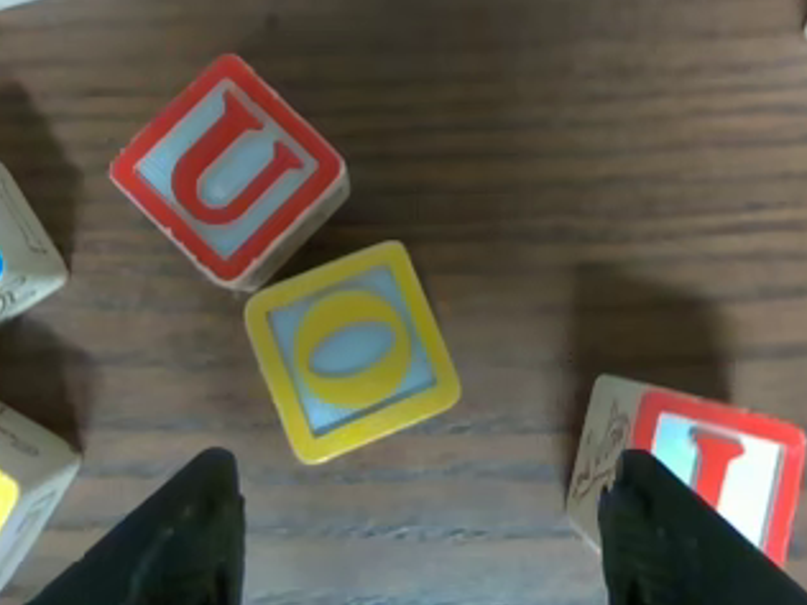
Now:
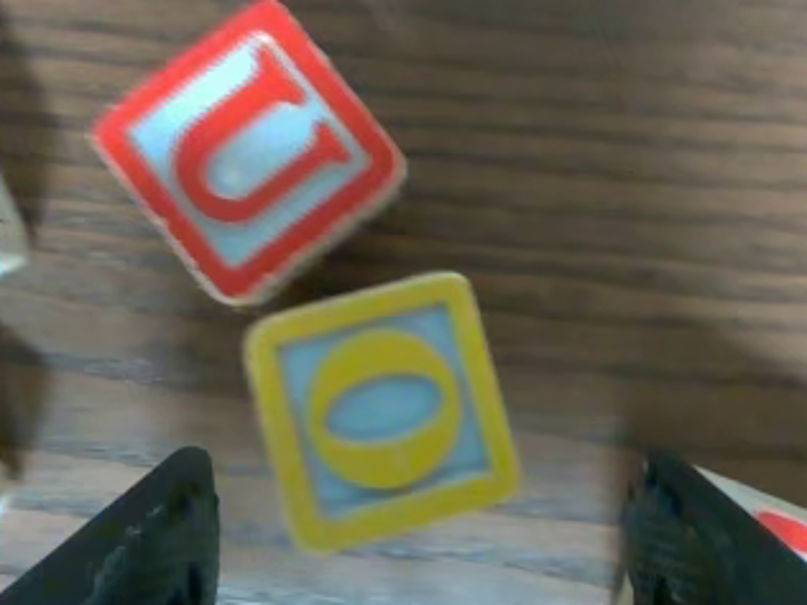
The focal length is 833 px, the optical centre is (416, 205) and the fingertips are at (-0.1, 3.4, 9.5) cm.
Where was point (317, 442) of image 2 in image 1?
[305, 380]
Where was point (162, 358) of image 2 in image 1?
[182, 346]
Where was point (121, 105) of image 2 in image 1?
[126, 148]
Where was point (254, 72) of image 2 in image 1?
[224, 111]
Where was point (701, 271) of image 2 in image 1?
[604, 223]
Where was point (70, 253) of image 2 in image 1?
[99, 273]
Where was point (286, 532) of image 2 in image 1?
[290, 449]
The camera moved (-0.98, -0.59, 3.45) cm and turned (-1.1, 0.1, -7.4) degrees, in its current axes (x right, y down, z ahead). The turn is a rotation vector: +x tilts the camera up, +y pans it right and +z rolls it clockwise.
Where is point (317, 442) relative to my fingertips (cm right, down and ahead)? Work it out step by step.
Same point in image 1: (305, 380)
Lens distortion: small
Without the rotation = (305, 380) rotated by (1.1, -0.1, 7.4) degrees = (283, 348)
Shift in y = 348 − 442 = -94 px
Pixels from centre = 348 − 205 = 143 px
Depth = (focal length × move down − pixels from centre × move ahead) ÷ shift = (833 × (-0.59) − 143 × 3.45) ÷ (-94) = (-491.47 − 493.35) ÷ (-94) = -984.82 ÷ (-94) = 10.5 cm
Right of the camera = (x − centre x) × depth ÷ focal length = (317 − 416) × 10.5 ÷ 833 = -1.2 cm
Down from the camera = (y − centre y) × depth ÷ focal length = (442 − 205) × 10.5 ÷ 833 = 3.0 cm
Offset = (right, down, depth) − fingertips = (-1.2, 3.0, 10.5) − (-0.1, 3.4, 9.5) = (-1.1, -0.4, 1.0) cm
Between the fingers? maybe
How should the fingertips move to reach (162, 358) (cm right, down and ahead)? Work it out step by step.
Same point in image 1: (182, 346)
Lens distortion: small
Without the rotation = (182, 346) rotated by (1.1, -0.1, 7.4) degrees = (166, 298)
Shift in y = 298 − 358 = -60 px
Pixels from centre = 298 − 205 = 93 px
Depth = (focal length × move down − pixels from centre × move ahead) ÷ shift = (833 × (-0.59) − 93 × 3.45) ÷ (-60) = (-491.47 − 320.85) ÷ (-60) = -812.32 ÷ (-60) = 13.5 cm
Right of the camera = (x − centre x) × depth ÷ focal length = (162 − 416) × 13.5 ÷ 833 = -4.1 cm
Down from the camera = (y − centre y) × depth ÷ focal length = (358 − 205) × 13.5 ÷ 833 = 2.5 cm
Offset = (right, down, depth) − fingertips = (-4.1, 2.5, 13.5) − (-0.1, 3.4, 9.5) = (-4.0, -0.9, 4.0) cm
Between the fingers? no
